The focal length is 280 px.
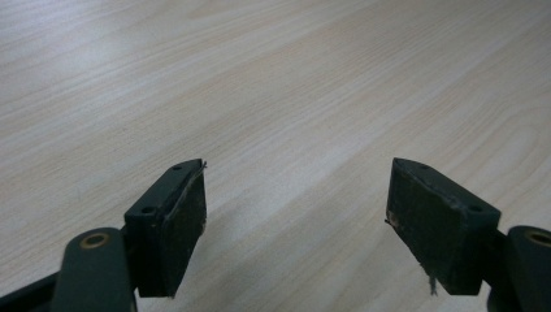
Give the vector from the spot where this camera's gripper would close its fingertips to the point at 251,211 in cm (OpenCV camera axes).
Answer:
(-2.0, 1.6, 0.9)

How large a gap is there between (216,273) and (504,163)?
153 millimetres

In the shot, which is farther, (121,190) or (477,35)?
(477,35)

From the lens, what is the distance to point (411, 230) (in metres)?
0.09

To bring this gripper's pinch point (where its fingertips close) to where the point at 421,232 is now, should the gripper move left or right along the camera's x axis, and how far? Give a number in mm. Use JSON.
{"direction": "right", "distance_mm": 32}

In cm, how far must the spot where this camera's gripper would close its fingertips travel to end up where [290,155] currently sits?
2.5

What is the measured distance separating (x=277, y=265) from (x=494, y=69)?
0.607ft

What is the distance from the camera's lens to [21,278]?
102 mm

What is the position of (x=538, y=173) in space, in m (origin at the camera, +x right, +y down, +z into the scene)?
(0.136, 0.009, 0.145)

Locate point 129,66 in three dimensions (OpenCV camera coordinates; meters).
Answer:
(-0.081, -0.049, 0.155)

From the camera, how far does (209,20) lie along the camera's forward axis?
0.18 m

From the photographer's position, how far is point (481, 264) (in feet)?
0.22

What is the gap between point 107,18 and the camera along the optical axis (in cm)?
17.2

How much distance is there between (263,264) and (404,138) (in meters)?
0.10

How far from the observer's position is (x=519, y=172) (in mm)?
144

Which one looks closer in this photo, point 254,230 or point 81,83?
point 254,230

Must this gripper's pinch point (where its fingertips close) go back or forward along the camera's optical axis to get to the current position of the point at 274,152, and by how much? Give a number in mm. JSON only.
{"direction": "forward", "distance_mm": 24}

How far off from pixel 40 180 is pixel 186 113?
68 mm

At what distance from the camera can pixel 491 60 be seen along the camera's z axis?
7.26 inches

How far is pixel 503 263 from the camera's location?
0.06m

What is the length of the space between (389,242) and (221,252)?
7.1cm

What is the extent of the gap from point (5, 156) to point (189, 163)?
0.318ft

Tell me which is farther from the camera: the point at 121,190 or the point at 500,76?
the point at 500,76

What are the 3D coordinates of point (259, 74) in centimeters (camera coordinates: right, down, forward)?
(-0.9, -4.6, 16.0)

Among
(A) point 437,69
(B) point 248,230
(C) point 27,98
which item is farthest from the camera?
(A) point 437,69

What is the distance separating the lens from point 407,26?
7.65 inches

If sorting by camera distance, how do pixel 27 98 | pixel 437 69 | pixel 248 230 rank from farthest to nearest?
pixel 437 69
pixel 27 98
pixel 248 230
